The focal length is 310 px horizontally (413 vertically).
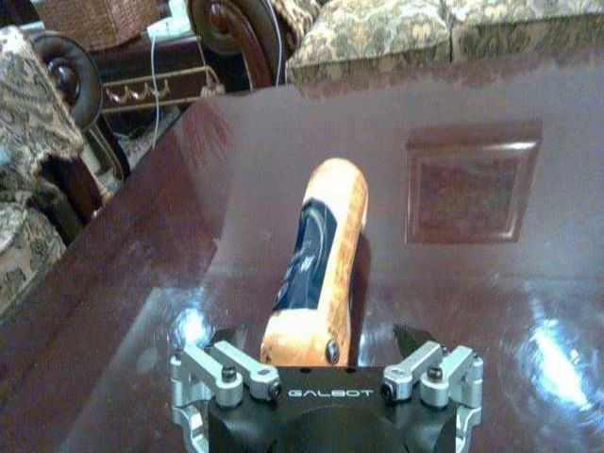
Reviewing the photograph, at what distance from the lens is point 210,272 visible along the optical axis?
0.338 m

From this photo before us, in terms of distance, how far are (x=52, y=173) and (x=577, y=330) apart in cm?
97.6

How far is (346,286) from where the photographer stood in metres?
0.228

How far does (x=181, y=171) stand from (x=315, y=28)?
2.463 feet

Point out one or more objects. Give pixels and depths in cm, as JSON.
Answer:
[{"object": "bottle", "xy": [323, 235], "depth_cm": 24.5}]

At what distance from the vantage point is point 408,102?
19.30 inches

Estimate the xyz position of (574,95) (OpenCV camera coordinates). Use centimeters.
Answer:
(36.3, -13.5, 41.0)

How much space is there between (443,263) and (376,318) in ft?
0.250

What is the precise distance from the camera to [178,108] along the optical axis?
4.329 ft

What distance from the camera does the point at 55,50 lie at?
0.790 metres

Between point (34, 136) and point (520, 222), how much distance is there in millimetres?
974

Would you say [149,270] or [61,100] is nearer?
[149,270]

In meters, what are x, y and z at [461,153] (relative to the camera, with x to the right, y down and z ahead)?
(0.193, -0.071, 0.376)

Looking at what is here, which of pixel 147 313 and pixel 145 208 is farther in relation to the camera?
pixel 145 208

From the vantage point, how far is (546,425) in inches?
7.48

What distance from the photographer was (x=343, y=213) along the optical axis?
257 mm

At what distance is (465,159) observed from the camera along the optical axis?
14.44 inches

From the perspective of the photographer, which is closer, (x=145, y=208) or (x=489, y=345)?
(x=489, y=345)
